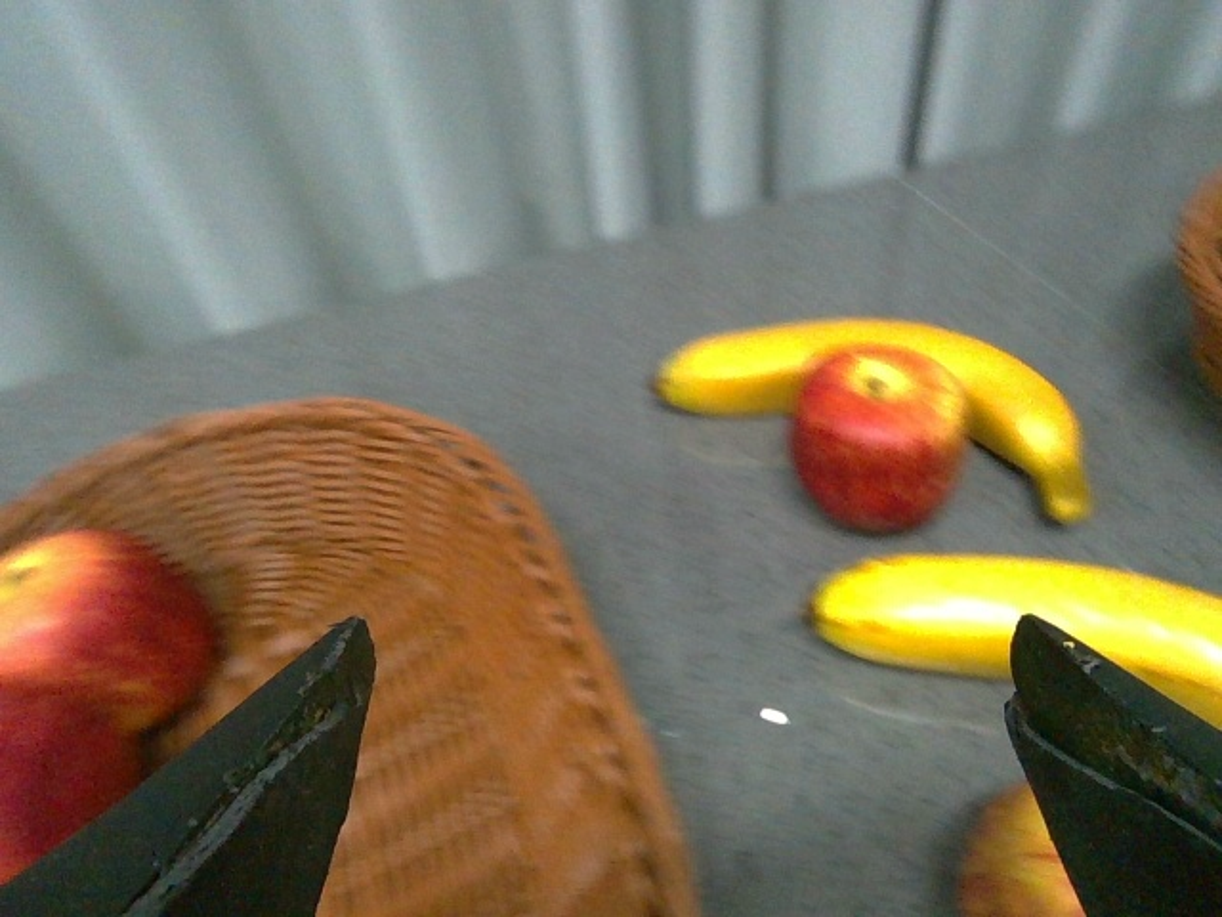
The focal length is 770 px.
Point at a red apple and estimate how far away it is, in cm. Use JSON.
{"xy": [104, 625], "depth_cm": 24.1}
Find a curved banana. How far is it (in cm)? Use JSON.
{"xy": [930, 612], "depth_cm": 25.7}
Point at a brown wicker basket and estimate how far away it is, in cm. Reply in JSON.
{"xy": [510, 793], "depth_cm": 23.9}
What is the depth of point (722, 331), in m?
0.444
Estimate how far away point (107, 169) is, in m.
0.433
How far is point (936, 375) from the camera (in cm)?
29.9
